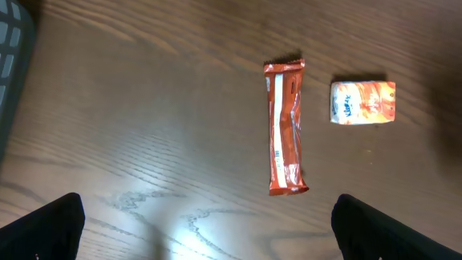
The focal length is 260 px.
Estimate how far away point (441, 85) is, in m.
0.360
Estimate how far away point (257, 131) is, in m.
0.360
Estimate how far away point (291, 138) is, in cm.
35.4
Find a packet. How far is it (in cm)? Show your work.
Position in the image: (362, 100)
Edges: (330, 103), (395, 103)
Apparent span = 395 - 330 = 65 px
Real span ≈ 7.8 cm
Distance from the camera = focal length * real span / apparent span = 260 * 7.8 / 65 = 31.2 cm
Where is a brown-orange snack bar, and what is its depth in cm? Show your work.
Position in the image: (284, 74)
Edges: (284, 63), (288, 194)
Apparent span = sqrt((288 - 284)^2 + (194 - 63)^2) = 131 px
Real span ≈ 17.9 cm
Distance from the camera = focal length * real span / apparent span = 260 * 17.9 / 131 = 35.5 cm
